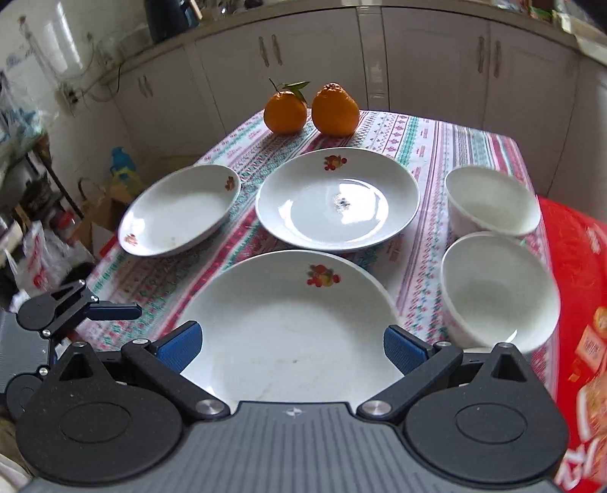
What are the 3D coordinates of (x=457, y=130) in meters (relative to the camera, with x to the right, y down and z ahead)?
(0.299, -0.237, 0.413)

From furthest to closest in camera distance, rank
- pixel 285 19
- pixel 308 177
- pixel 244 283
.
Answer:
pixel 285 19 → pixel 308 177 → pixel 244 283

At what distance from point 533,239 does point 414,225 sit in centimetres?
15.6

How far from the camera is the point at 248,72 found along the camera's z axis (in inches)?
39.96

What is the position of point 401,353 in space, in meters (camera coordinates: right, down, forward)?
(0.044, 0.038, 0.106)

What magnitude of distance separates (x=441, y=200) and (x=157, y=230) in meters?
0.372

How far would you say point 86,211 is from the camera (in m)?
1.145

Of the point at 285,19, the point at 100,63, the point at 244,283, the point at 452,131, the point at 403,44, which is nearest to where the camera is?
the point at 244,283

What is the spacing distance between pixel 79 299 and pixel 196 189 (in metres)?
0.244

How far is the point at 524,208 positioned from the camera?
21.9cm

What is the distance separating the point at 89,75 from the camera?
3.659ft

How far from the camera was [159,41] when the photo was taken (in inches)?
38.12

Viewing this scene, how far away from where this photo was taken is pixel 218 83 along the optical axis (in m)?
1.102

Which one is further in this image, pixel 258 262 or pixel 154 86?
pixel 154 86

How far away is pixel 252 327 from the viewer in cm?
24.2

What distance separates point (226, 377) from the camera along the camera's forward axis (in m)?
0.213

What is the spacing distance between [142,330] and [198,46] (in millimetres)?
1281

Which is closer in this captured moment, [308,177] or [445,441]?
[445,441]

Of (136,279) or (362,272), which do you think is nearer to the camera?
(362,272)

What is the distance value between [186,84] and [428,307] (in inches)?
57.91

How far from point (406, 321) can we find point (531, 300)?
11.5 centimetres

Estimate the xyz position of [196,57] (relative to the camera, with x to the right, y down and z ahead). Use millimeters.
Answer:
(-453, -943, 1005)

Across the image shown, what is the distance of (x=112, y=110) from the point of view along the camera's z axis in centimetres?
137.5
